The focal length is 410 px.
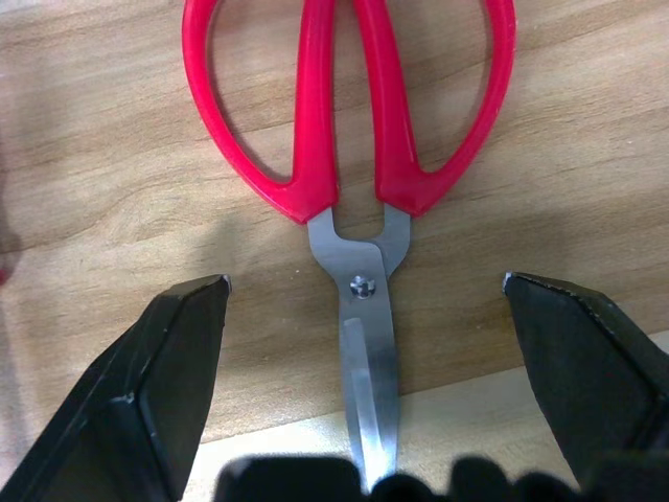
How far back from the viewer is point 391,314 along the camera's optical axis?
10.8 centimetres

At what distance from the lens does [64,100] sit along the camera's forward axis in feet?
0.401

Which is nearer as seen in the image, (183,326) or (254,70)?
(183,326)

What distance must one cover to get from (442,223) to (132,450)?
85 millimetres

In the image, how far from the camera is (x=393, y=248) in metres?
0.109

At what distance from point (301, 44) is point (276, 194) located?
41mm

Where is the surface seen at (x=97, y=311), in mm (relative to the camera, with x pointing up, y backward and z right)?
(-16, -115, -67)

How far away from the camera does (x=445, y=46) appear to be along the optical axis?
0.115 meters

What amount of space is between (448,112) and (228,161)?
62mm

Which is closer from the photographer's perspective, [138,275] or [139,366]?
[139,366]

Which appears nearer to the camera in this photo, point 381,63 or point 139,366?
point 139,366

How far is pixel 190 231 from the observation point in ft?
0.377

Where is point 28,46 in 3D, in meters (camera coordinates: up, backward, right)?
(0.063, -0.124, -0.093)

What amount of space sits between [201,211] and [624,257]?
11.5 centimetres

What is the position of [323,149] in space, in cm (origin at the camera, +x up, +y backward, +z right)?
(2.8, -11.0, -0.3)

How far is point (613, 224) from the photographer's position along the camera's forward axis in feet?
0.355

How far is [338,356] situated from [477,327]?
37 millimetres

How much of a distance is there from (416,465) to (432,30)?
0.389 feet

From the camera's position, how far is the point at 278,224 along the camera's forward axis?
113mm

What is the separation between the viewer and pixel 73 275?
0.117 metres

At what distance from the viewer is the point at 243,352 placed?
0.363 feet
